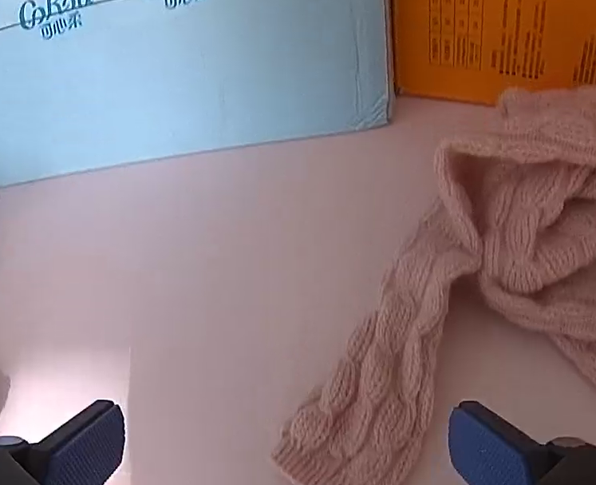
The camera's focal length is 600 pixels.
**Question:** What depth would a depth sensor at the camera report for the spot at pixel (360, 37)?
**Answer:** Roughly 384 millimeters.

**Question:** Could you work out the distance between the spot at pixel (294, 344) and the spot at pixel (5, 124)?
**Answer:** Roughly 279 millimeters.

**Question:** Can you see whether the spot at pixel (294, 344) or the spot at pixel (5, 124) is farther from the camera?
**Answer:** The spot at pixel (5, 124).

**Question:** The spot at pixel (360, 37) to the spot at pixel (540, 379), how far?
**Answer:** Roughly 244 millimeters.

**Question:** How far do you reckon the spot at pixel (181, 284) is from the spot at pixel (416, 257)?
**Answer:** Roughly 144 millimeters.

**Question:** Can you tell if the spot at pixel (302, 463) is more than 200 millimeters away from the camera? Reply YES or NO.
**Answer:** YES.

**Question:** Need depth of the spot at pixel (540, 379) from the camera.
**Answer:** Roughly 279 millimeters.

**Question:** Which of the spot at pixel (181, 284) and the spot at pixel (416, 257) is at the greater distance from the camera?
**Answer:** The spot at pixel (181, 284).

